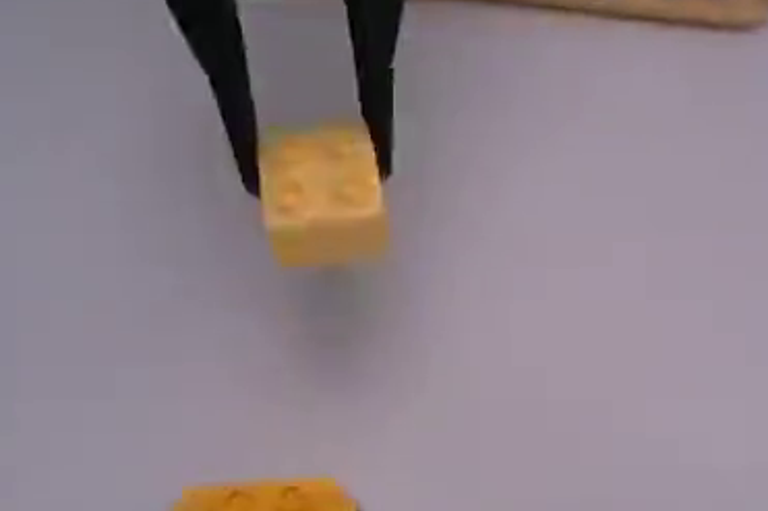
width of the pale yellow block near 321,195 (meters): 0.032
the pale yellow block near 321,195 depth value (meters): 0.217
